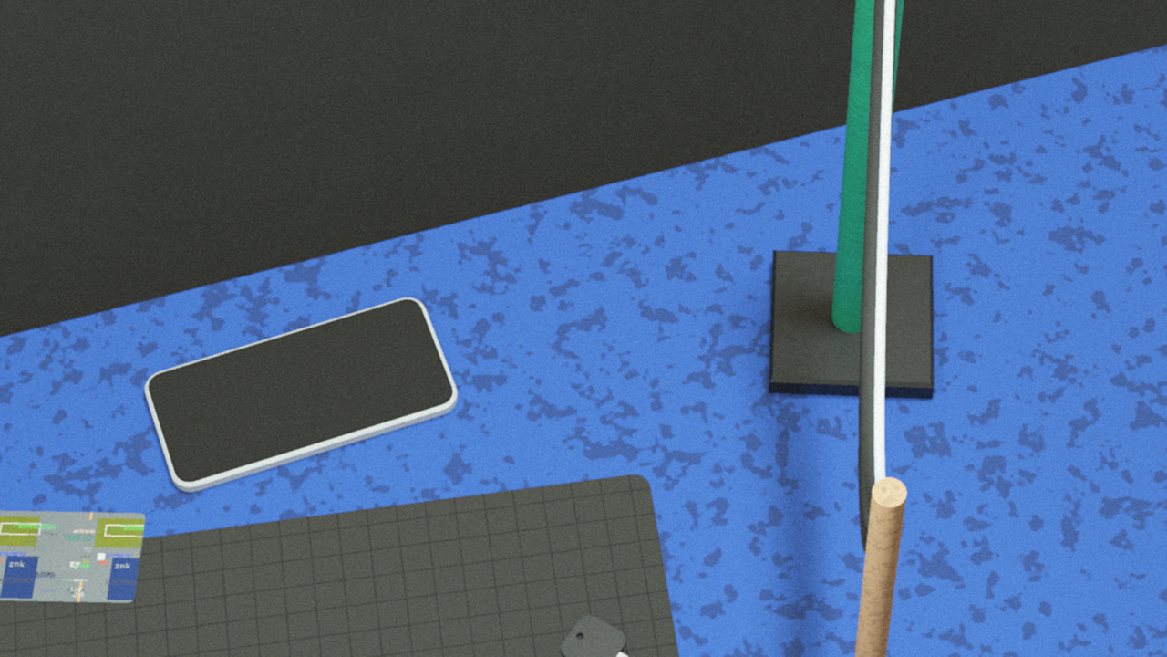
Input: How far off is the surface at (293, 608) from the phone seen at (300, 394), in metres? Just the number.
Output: 0.13
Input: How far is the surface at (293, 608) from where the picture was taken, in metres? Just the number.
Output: 1.52
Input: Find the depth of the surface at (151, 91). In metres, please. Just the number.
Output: 1.86
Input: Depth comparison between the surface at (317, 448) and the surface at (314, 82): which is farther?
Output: surface at (314, 82)
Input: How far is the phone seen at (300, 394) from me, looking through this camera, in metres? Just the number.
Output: 1.58
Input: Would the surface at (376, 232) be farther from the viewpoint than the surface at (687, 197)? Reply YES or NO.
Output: YES
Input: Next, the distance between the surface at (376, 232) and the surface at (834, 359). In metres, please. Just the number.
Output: 0.56
